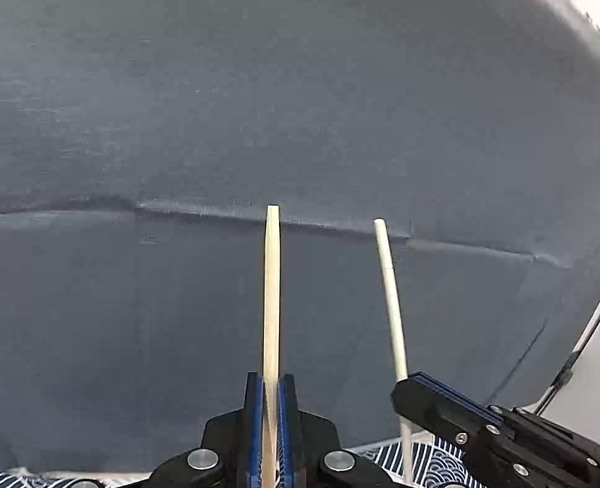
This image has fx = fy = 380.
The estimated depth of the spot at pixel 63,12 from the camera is 15 cm.
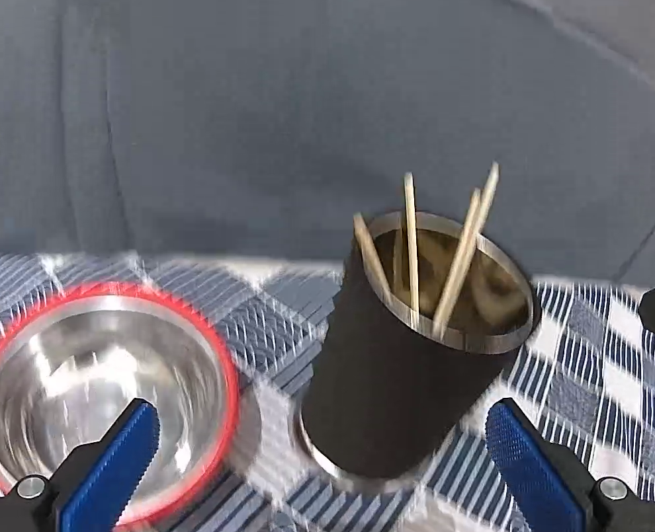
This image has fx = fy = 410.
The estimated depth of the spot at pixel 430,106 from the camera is 33 cm.
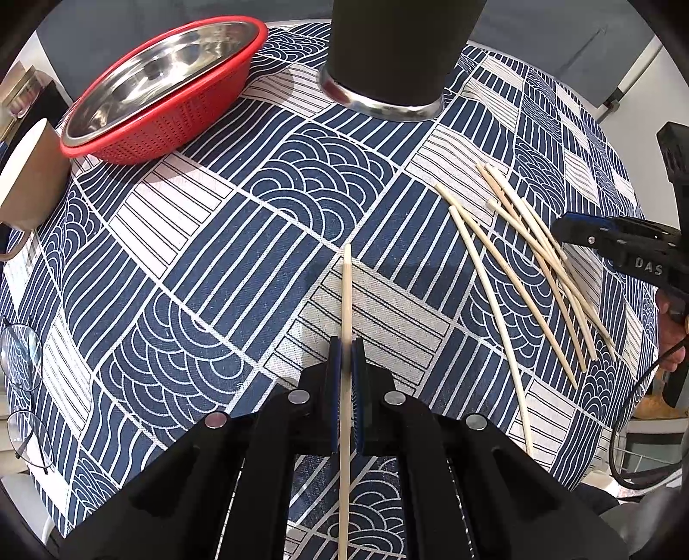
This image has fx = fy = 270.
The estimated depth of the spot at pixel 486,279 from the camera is 15 cm.
